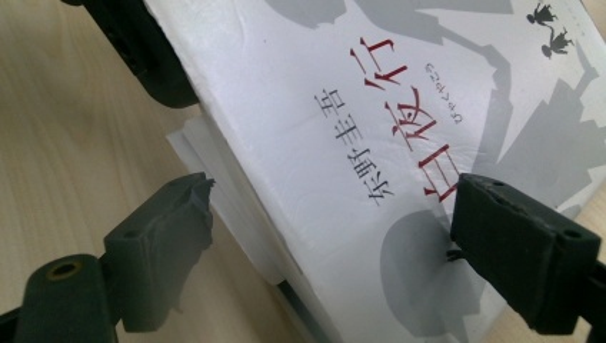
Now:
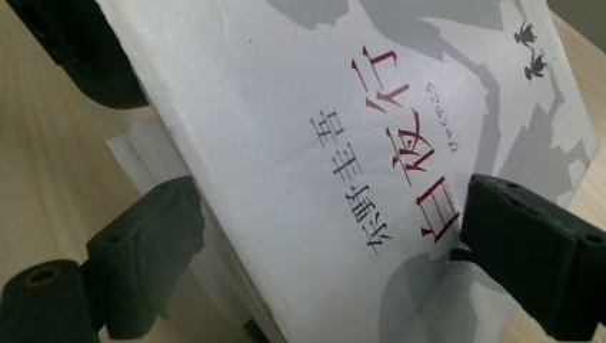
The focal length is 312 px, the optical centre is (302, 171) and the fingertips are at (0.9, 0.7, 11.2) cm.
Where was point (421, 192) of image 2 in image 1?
[424, 157]
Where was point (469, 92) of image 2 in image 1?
[473, 70]
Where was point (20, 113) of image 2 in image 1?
[104, 117]
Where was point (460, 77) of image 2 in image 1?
[463, 58]
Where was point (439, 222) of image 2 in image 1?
[443, 184]
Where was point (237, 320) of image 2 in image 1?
[273, 279]
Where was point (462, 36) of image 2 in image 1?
[464, 22]
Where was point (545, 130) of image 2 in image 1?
[572, 104]
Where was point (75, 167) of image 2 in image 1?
[143, 157]
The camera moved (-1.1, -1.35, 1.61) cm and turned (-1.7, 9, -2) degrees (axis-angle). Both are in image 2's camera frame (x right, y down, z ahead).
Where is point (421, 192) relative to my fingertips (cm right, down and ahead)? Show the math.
Match in image 1: (424, 157)
Lens distortion: small
With the camera's turn undone = (424, 157) rotated by (1.7, -9, 2) degrees = (371, 152)
Disparity in x = 371 - 421 = -50 px
Pixels from centre = 371 - 302 = 69 px
Depth = (focal length · move right - pixels from centre · move ahead) / disparity = (312 · (-1.1) - 69 · 1.61) / (-50) = (-343.2 - 111.09) / (-50) = -454.29 / (-50) = 9.1 cm
Right of the camera = (x - centre x) · depth / focal length = (421 - 302) · 9.1 / 312 = 3.5 cm
Down from the camera = (y - centre y) · depth / focal length = (192 - 171) · 9.1 / 312 = 0.6 cm
From the fingertips = (right, down, depth) - fingertips = (3.5, 0.6, 9.1) - (0.9, 0.7, 11.2) = (2.6, -0.1, -2.1) cm
Between the fingers? maybe
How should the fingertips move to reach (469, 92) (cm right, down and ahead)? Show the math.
Match in image 1: (473, 70)
Lens distortion: small
With the camera's turn undone = (473, 70) rotated by (1.7, -9, 2) degrees = (418, 72)
Disparity in x = 418 - 469 = -51 px
Pixels from centre = 418 - 302 = 116 px
Depth = (focal length · move right - pixels from centre · move ahead) / disparity = (312 · (-1.1) - 116 · 1.61) / (-51) = (-343.2 - 186.76) / (-51) = -529.96 / (-51) = 10.4 cm
Right of the camera = (x - centre x) · depth / focal length = (469 - 302) · 10.4 / 312 = 5.6 cm
Down from the camera = (y - centre y) · depth / focal length = (92 - 171) · 10.4 / 312 = -2.6 cm
From the fingertips = (right, down, depth) - fingertips = (5.6, -2.6, 10.4) - (0.9, 0.7, 11.2) = (4.7, -3.3, -0.8) cm
Between the fingers? no
